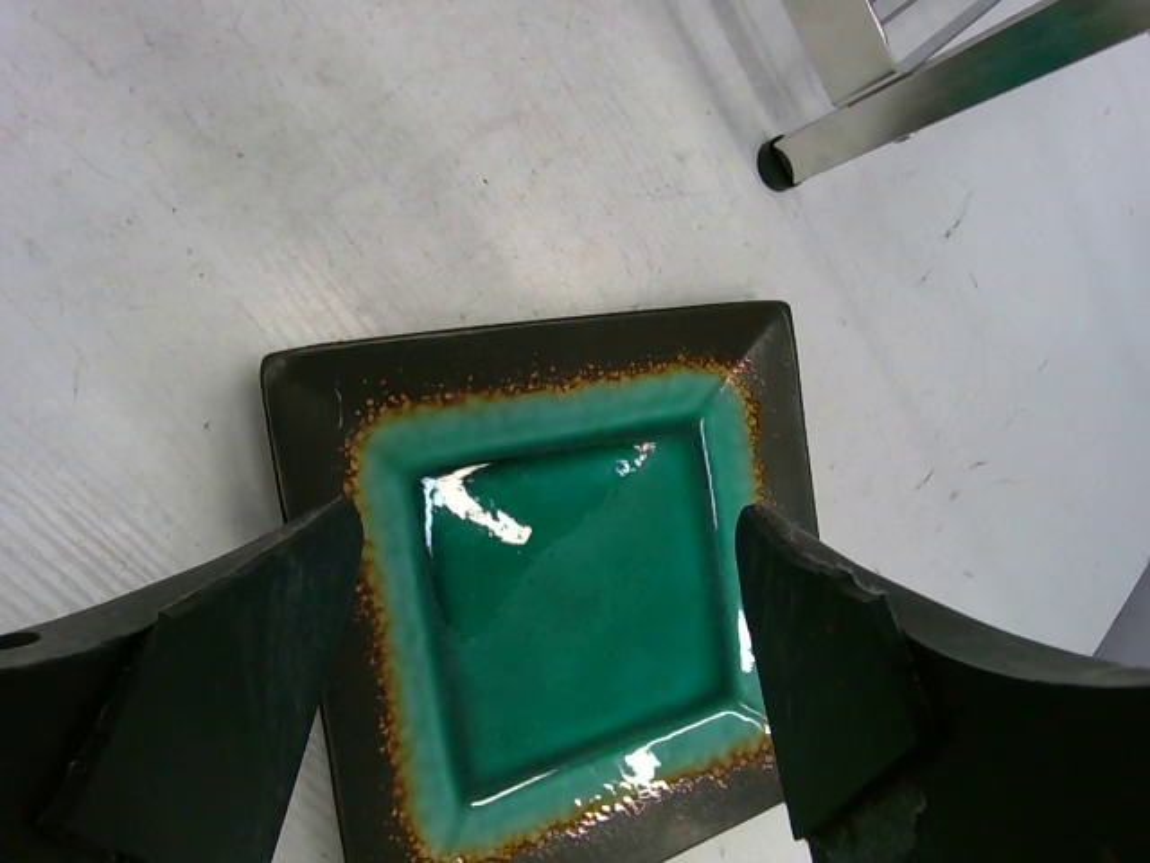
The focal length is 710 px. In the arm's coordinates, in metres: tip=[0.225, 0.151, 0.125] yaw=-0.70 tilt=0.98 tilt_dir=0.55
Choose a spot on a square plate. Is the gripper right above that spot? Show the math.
Square plate: pixel (545, 687)
Where the gripper would land: (431, 496)
Gap right in the image ≈ 0.044 m
Gap up in the image ≈ -0.071 m
Image right, in the arm's axes = (cos(yaw), sin(yaw)) = (cos(-0.70), sin(-0.70)) = (0.765, -0.644)
Image up, in the arm's axes = (-sin(yaw), cos(yaw)) = (0.644, 0.765)
Move = gap right × image right + gap up × image up = 0.044 × (0.765, -0.644) + (-0.071) × (0.644, 0.765) = (-0.012, -0.083) m
Target = tip + move = (0.225, 0.151) + (-0.012, -0.083) = (0.213, 0.068) m
Length of the move = √((-0.012)² + (-0.083)²) = 0.084 m
Lined up (within 0.02 m)? 0.084 ≥ 0.02, so no
